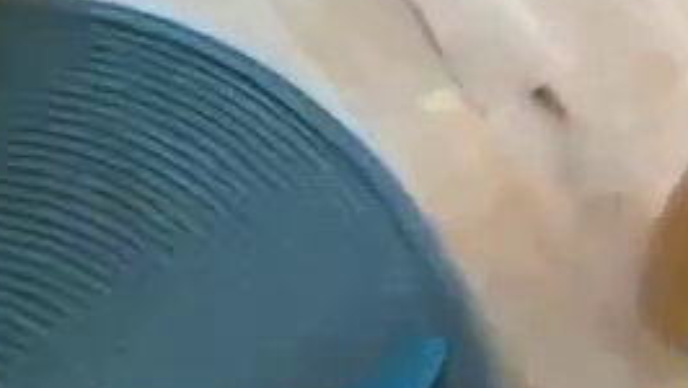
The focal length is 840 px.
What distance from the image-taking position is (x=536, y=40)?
33.5 cm

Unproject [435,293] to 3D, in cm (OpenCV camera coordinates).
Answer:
(3.4, 3.6, 29.9)

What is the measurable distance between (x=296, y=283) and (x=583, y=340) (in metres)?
0.105

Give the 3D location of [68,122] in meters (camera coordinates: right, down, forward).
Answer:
(-0.097, -0.025, 0.327)

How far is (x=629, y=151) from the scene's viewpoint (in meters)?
0.318

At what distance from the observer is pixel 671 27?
335 millimetres

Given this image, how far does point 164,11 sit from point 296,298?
0.413 ft

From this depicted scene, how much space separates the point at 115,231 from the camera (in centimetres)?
31.2

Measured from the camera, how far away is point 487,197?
0.314 m

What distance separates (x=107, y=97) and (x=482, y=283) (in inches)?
6.07

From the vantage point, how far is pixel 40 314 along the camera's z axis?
11.94 inches

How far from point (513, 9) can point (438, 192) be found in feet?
0.284

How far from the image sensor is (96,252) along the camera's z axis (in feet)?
1.015

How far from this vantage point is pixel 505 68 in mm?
331

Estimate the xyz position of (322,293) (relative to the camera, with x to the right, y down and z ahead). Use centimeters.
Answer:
(-0.6, 3.5, 30.0)

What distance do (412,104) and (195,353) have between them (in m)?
0.121

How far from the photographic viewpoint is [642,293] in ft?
0.980

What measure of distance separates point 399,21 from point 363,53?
0.020 metres
